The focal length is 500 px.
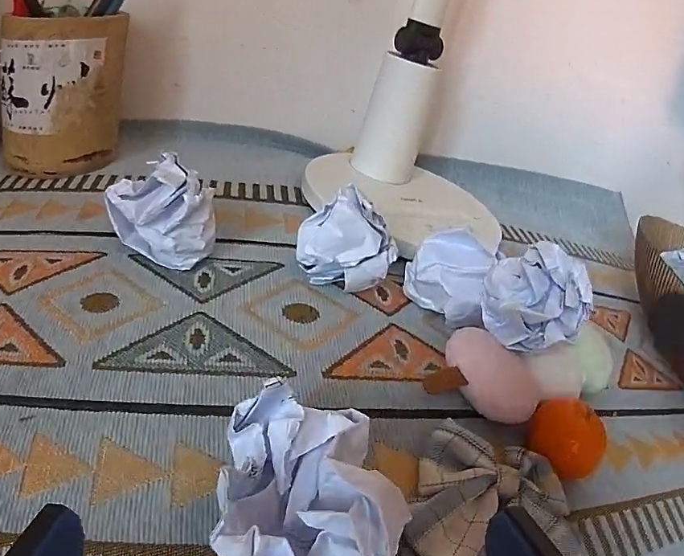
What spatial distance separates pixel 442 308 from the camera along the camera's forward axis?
263 mm

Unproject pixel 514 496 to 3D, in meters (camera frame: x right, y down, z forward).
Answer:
(0.069, 0.080, 0.169)

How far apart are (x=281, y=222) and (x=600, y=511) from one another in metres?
0.252

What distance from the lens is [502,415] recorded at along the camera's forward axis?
0.679 feet

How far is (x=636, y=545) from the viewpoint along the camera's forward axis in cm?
17.8

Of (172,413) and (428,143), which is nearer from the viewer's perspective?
(172,413)

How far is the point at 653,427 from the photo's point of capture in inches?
10.10

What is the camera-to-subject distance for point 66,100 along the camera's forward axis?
0.284 m

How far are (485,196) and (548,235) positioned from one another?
0.239 ft

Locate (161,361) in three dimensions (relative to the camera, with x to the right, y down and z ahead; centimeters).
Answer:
(-7.6, 3.4, 19.7)

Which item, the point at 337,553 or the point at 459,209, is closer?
the point at 337,553

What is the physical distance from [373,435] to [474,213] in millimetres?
244

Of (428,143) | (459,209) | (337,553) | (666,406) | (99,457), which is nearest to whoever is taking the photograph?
(337,553)

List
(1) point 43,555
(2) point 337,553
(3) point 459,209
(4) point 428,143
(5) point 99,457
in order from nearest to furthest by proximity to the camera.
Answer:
(1) point 43,555, (2) point 337,553, (5) point 99,457, (3) point 459,209, (4) point 428,143

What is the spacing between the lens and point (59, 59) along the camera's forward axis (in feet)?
0.872

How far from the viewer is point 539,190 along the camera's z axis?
504 millimetres

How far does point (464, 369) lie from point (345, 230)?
8.8 cm

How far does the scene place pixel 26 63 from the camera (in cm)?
26.0

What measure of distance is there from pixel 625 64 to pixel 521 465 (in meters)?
0.476

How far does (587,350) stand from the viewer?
24.7 centimetres

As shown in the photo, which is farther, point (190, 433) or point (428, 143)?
point (428, 143)

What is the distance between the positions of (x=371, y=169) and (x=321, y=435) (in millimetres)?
279

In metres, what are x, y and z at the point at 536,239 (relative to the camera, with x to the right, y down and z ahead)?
(0.179, -0.041, 0.433)
